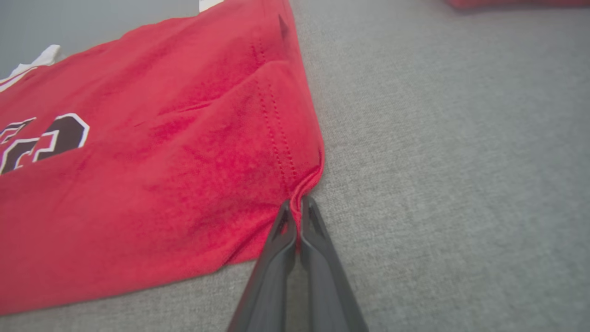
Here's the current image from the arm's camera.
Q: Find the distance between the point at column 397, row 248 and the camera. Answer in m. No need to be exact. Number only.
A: 0.08
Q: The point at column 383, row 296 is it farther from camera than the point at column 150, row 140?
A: No.
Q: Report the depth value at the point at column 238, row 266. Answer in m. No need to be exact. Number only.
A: 0.09
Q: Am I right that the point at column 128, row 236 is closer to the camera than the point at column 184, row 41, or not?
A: Yes.
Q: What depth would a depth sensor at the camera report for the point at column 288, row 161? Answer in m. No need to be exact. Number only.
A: 0.10
